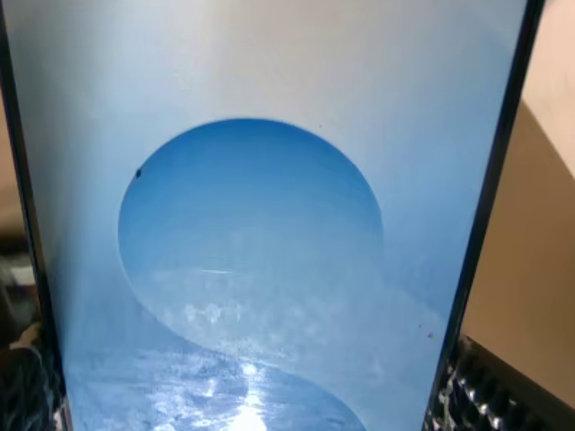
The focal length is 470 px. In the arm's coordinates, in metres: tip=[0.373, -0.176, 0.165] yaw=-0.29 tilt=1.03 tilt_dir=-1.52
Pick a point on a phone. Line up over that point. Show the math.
Phone: pixel (263, 82)
Where the gripper would land: (247, 358)
Error right in the image ~ 0.023 m
Error up in the image ~ 0.036 m
Image right, in the arm's axes = (cos(yaw), sin(yaw)) = (cos(-0.29), sin(-0.29)) = (0.958, -0.286)
Image up, in the arm's axes = (-sin(yaw), cos(yaw)) = (0.286, 0.958)
Move = error right * image right + error up * image up = 0.023 * (0.958, -0.286) + 0.036 * (0.286, 0.958) = (0.032, 0.028) m
Goal = tip + move = (0.373, -0.176) + (0.032, 0.028) = (0.405, -0.148) m
Distance to move = sqrt(0.032**2 + 0.028**2) = 0.043 m
Lined up before moving (within 0.02 m)? 0.043 >= 0.02, so no
